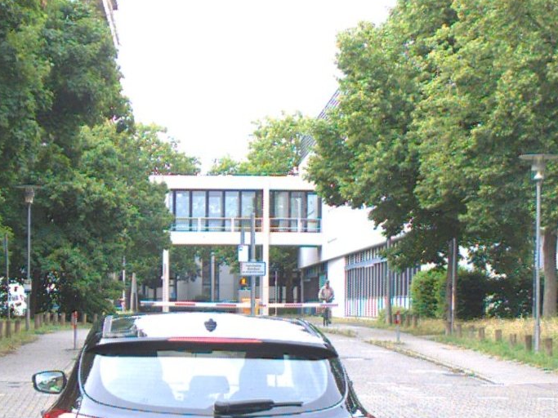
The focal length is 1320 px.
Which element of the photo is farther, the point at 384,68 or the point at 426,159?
the point at 384,68

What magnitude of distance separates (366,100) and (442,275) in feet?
34.9

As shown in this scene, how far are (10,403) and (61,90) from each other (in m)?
13.4

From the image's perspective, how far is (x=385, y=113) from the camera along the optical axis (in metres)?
43.6

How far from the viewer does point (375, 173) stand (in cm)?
4213

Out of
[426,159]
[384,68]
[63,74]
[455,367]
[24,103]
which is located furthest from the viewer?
[384,68]

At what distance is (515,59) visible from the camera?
37589 mm

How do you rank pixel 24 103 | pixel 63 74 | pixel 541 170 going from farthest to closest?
pixel 541 170 > pixel 63 74 > pixel 24 103

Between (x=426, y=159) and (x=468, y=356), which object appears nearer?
(x=468, y=356)

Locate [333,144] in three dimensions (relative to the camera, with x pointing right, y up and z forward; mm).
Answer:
(1901, 2143, 46600)

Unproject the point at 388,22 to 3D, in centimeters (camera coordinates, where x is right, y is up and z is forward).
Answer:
(381, 622, 4718)

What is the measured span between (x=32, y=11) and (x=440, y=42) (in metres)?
21.6

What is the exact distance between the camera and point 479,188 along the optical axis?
37.5 m

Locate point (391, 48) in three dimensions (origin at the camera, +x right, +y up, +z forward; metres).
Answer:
(3.76, 5.11, 45.04)

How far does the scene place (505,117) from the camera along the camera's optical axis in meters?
37.1

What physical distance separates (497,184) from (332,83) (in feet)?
30.2

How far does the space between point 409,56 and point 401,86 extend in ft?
4.25

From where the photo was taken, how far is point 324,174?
45697mm

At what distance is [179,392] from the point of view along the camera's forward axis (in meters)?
7.21

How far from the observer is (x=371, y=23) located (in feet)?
158

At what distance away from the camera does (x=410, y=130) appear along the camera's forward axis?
142 feet

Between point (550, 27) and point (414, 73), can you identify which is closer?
point (550, 27)

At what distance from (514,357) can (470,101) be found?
430 inches
